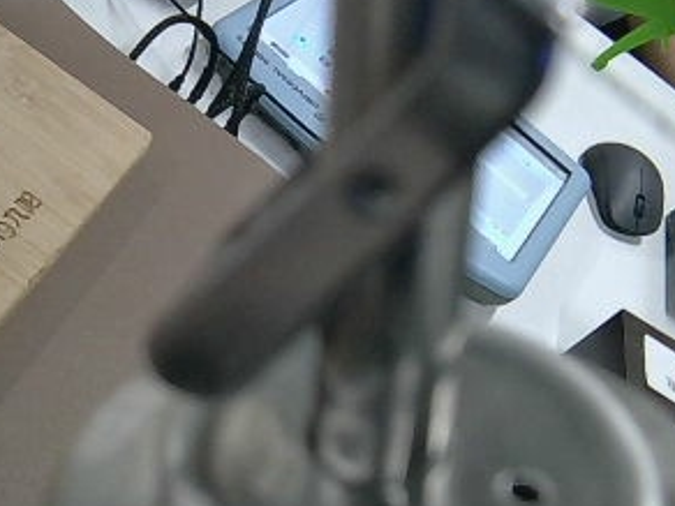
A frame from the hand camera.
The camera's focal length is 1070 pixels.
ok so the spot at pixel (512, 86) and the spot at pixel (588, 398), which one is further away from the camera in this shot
The spot at pixel (588, 398)

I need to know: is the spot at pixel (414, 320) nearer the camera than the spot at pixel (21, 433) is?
Yes

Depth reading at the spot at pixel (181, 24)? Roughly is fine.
77 centimeters

